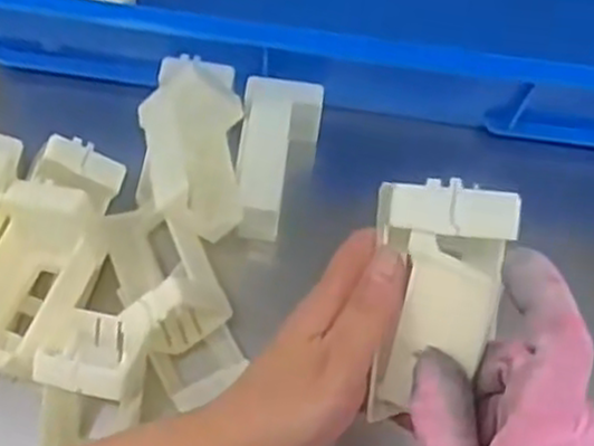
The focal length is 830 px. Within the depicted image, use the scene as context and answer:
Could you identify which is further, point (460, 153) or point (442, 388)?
point (460, 153)

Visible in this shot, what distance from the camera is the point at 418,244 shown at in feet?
1.068

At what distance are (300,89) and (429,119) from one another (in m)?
0.110

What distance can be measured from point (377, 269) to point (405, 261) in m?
0.012

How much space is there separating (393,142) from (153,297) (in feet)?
0.794

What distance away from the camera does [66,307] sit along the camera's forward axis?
46.0 cm

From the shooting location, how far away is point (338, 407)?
325 mm

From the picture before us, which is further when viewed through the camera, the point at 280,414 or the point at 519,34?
the point at 519,34

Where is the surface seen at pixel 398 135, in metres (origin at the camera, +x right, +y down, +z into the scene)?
(0.076, -0.065, 0.628)

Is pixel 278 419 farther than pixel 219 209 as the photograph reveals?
No

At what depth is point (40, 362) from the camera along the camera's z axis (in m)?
0.423

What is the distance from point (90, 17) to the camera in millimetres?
591

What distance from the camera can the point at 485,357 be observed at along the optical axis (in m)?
0.324

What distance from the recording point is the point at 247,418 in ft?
1.052

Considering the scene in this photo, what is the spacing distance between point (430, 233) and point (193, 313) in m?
0.219

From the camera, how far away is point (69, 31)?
594 millimetres

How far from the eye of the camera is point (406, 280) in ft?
1.093

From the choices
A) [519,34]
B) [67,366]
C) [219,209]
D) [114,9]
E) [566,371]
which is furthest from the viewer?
[519,34]

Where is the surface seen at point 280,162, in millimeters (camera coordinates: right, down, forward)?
(-11, -39, 540)

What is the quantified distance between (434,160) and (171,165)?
21.8 cm

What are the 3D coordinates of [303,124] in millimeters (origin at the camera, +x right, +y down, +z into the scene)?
(4, -68, 577)

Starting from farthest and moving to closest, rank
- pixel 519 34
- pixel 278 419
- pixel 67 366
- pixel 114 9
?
1. pixel 519 34
2. pixel 114 9
3. pixel 67 366
4. pixel 278 419
